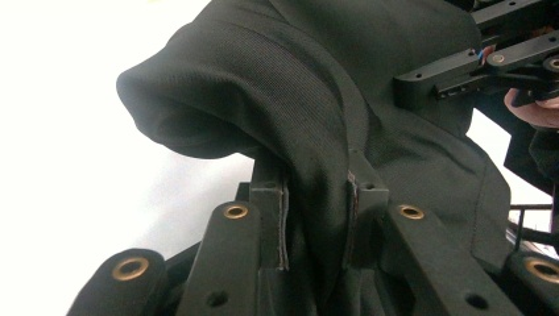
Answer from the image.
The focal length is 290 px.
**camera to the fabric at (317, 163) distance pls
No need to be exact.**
Approx. 3 inches

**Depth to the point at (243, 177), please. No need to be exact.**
Approx. 11 inches

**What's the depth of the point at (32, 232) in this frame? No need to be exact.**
Approx. 8 inches

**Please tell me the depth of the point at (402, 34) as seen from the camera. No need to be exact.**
Approx. 6 inches

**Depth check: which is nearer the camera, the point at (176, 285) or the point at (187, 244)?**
The point at (176, 285)

